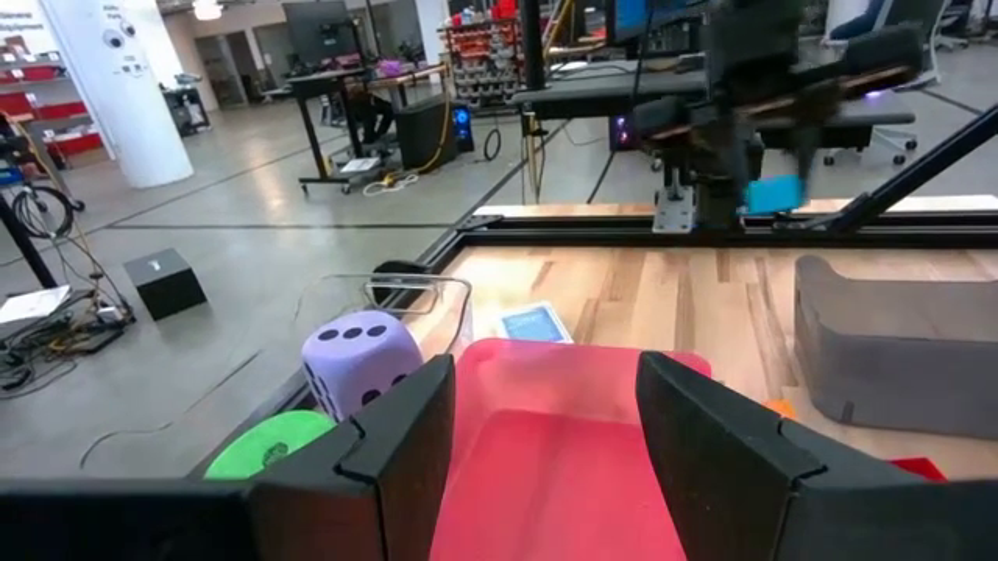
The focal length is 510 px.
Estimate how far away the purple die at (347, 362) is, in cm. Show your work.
Actual size ≈ 9.0 cm
Edge pixels: (312, 387), (403, 324)
Size in the image = √((403 - 312)² + (387 - 324)²) = 111 px
Depth = focal length × actual size / size in the image = 510 × 9.0 / 111 = 41.4 cm
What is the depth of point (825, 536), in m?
0.053
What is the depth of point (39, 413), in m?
2.110
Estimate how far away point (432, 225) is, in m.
3.403
